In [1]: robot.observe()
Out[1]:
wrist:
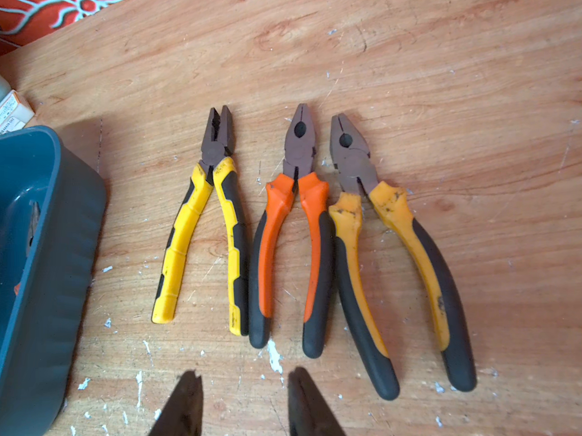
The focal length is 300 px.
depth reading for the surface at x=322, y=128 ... 24.5 centimetres
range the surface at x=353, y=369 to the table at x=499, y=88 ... 19.6 centimetres
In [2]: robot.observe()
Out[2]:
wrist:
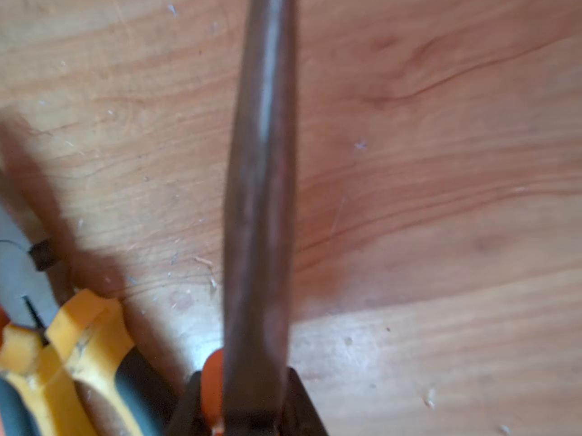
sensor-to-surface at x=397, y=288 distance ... 11.3 centimetres
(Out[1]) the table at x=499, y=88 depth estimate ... 22.5 centimetres
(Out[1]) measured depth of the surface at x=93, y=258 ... 24.3 centimetres
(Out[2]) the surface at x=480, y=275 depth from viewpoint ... 11.3 centimetres
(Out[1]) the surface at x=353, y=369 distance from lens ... 18.8 centimetres
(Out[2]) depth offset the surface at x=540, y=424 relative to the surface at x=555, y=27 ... 2.7 centimetres
